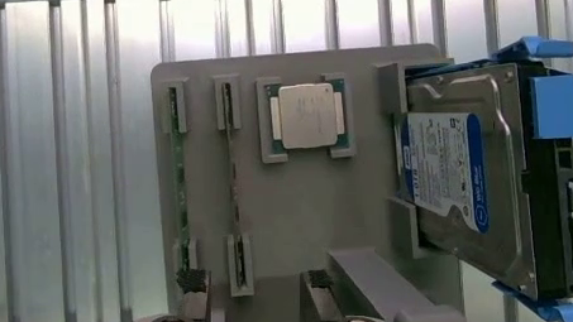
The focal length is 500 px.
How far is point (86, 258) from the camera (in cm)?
35.1
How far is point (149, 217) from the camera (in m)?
0.352
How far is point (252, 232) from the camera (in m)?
0.348
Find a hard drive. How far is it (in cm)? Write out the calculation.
Position in the image: (487, 144)
Opposite edges: (486, 63), (493, 277)
Size in the image = √((493 − 486)² + (277 − 63)²) = 214 px
True size ≈ 10.2 cm
Distance from the camera = focal length × true size ÷ size in the image = 500 × 10.2 ÷ 214 = 23.8 cm
